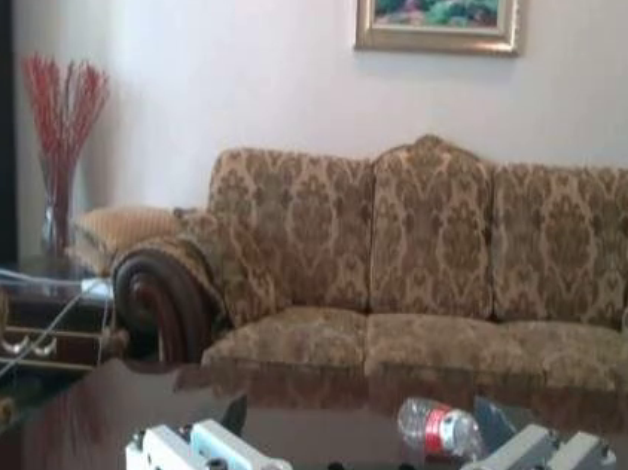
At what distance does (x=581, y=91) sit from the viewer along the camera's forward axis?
2.336 m

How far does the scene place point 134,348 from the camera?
174.0 centimetres

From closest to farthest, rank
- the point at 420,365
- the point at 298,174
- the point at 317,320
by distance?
the point at 420,365 < the point at 317,320 < the point at 298,174

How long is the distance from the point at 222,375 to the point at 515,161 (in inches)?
73.11

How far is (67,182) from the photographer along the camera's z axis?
2512mm

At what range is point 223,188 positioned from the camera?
88.59 inches

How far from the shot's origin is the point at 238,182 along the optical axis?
88.31 inches

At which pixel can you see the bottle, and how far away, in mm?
(438, 429), 778 mm

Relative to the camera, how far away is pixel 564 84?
2.345 metres

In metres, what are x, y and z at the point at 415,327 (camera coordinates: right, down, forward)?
(0.383, 0.259, 1.785)

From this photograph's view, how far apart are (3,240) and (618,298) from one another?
9.920ft

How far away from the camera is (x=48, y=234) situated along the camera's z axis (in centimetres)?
246.7

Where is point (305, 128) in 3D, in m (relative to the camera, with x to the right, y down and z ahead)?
(-0.038, -0.413, 2.512)

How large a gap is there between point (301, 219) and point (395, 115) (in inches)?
26.65

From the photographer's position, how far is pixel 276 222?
219.4 cm

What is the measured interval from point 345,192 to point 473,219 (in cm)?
57.8

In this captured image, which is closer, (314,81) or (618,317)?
(618,317)

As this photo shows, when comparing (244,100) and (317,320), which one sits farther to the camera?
(244,100)
